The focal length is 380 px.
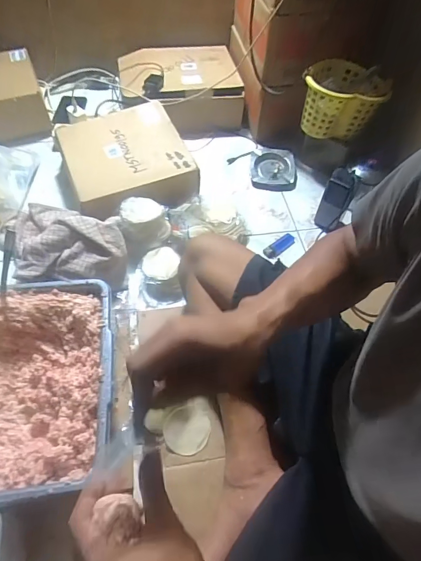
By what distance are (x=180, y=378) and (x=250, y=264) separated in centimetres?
32.1

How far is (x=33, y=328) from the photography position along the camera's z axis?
57.9cm

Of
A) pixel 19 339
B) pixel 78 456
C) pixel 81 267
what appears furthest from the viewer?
pixel 81 267

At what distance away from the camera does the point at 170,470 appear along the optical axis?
56.9cm

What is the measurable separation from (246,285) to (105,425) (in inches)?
11.17

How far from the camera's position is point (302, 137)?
99.1 cm

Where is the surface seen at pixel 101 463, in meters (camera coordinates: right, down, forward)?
(-0.131, 0.220, 0.453)

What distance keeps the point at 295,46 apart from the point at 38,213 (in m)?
0.667

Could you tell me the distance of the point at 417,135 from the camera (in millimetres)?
820

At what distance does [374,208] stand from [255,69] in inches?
25.54

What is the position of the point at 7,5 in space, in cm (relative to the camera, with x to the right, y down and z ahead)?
(-55.7, -75.6, 103.5)

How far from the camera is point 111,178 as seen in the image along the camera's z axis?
776 mm

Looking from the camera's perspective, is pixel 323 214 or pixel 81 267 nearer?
pixel 81 267

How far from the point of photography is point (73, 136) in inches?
32.47

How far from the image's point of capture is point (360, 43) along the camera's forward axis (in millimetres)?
867

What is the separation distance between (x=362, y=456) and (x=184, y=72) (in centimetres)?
103.0

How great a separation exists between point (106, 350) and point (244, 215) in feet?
1.565

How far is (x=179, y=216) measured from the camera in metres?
0.762

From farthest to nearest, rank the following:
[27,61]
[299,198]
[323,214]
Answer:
[27,61] > [299,198] > [323,214]

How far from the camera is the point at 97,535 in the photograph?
0.984 feet

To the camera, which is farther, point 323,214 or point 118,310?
point 323,214

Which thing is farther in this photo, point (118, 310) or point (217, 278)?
point (118, 310)

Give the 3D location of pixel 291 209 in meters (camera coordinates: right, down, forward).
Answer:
(0.194, -0.171, 0.907)
